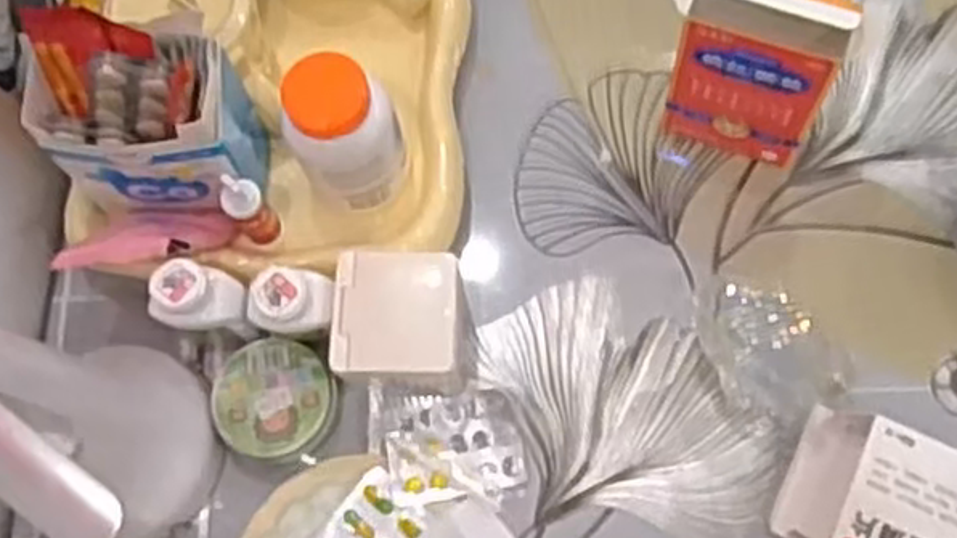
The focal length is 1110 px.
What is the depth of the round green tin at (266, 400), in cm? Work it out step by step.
Edge pixels: (210, 400), (338, 400)
Actual size ≈ 7.5 cm
Size in the image = 338 - 210 = 128 px
Distance from the camera = focal length * actual size / size in the image = 1110 * 7.5 / 128 = 65.0 cm
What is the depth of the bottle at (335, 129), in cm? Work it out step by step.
Edge pixels: (344, 53), (345, 204)
Actual size ≈ 8.6 cm
Size in the image = sqrt((345 - 344)^2 + (204 - 53)^2) = 151 px
Distance from the camera = focal length * actual size / size in the image = 1110 * 8.6 / 151 = 63.2 cm
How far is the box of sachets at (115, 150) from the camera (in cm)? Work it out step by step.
Edge pixels: (22, 121), (262, 122)
Actual size ≈ 13.5 cm
Size in the image = sqrt((262 - 22)^2 + (122 - 121)^2) = 240 px
Distance from the camera = focal length * actual size / size in the image = 1110 * 13.5 / 240 = 62.4 cm
